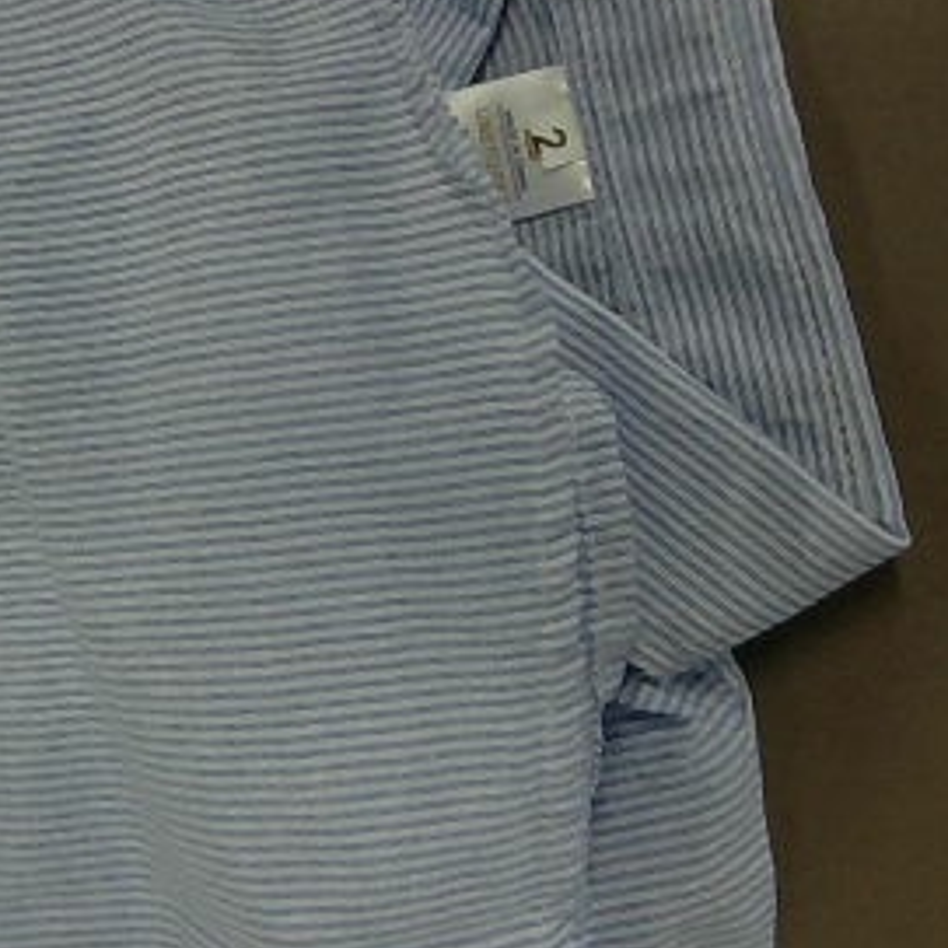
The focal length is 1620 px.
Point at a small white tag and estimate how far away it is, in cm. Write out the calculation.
Location: (522, 127)
Edge pixels: (503, 77), (541, 212)
Span in pixels = √((541 - 503)² + (212 - 77)²) = 140 px
True span ≈ 2.6 cm
Distance = focal length · true span / span in pixels = 1620 · 2.6 / 140 = 30.1 cm
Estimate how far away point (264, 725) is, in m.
0.273
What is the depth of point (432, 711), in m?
0.265
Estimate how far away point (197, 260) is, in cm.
28.3
